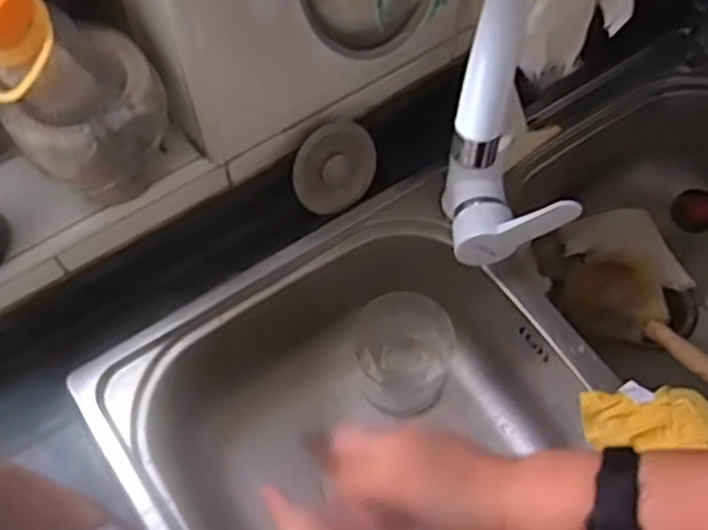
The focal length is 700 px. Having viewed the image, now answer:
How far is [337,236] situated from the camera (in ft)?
2.28

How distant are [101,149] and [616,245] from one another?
1.863 feet

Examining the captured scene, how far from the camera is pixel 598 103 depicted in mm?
792

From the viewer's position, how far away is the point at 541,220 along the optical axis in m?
0.59

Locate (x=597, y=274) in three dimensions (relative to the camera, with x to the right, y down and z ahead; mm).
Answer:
(278, 15, 817)

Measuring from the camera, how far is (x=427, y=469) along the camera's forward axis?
42.1 centimetres

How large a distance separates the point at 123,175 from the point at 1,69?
0.12m

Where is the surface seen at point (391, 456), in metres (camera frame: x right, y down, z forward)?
(0.023, 0.120, 0.425)

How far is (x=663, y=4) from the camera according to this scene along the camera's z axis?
0.86 meters

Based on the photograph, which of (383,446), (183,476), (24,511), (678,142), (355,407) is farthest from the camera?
(678,142)

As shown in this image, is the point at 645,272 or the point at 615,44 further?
the point at 615,44

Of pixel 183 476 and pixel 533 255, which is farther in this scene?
pixel 533 255

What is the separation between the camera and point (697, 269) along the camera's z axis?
2.911 feet

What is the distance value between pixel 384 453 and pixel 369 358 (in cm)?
35.0

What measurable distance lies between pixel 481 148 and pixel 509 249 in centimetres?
25.8

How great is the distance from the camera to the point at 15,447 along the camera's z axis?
2.426ft

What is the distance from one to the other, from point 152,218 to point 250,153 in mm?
105

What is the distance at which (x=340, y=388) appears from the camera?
0.77 meters

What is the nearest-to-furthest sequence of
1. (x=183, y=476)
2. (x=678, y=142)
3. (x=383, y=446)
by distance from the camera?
(x=383, y=446), (x=183, y=476), (x=678, y=142)

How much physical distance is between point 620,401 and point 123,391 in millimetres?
440

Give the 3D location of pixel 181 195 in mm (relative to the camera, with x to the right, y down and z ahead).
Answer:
(-154, -58, 644)

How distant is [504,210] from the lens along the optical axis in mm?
636

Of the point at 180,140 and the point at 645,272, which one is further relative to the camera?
the point at 645,272
